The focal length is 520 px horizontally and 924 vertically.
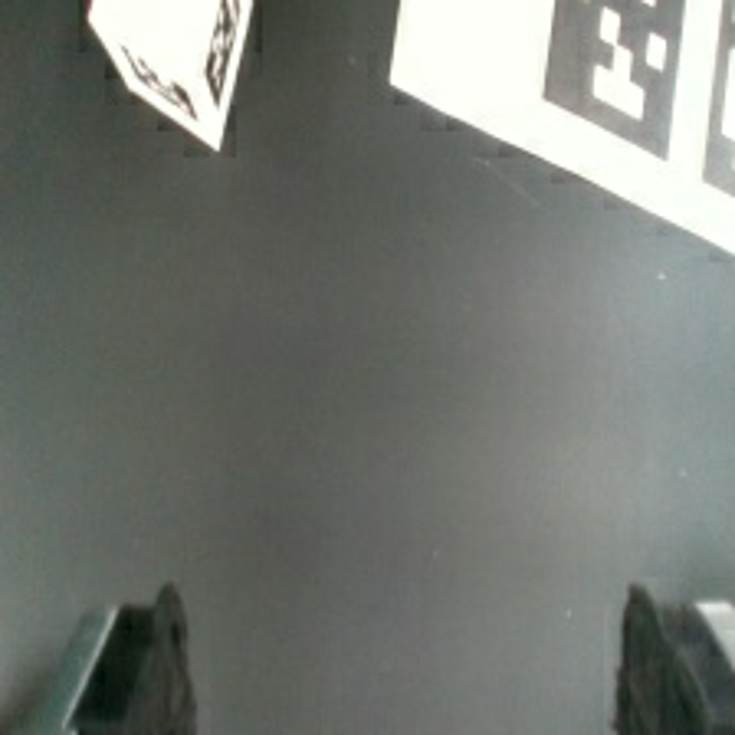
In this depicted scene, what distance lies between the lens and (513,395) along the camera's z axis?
179 millimetres

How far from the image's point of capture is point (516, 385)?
0.587ft

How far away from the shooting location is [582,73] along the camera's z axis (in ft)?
0.606

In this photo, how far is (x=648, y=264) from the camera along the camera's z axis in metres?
0.185

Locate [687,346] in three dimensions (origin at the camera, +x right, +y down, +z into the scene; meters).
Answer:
(0.112, -0.003, 0.186)

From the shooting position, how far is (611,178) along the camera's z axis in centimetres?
18.5

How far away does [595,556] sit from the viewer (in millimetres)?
180

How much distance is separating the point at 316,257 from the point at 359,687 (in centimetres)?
8.1

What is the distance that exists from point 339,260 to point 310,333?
17mm

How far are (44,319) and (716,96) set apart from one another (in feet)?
0.774

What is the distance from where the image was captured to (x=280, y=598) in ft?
0.553

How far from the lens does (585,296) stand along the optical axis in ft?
0.599

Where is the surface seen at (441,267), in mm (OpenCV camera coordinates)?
(24, -18, 178)

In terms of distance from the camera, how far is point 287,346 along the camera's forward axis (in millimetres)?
172

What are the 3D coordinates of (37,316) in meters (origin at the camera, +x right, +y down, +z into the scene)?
(-0.106, -0.008, 0.164)

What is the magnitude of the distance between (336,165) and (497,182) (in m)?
0.056

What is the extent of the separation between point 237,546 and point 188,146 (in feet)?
0.247

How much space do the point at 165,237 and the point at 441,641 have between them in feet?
0.386
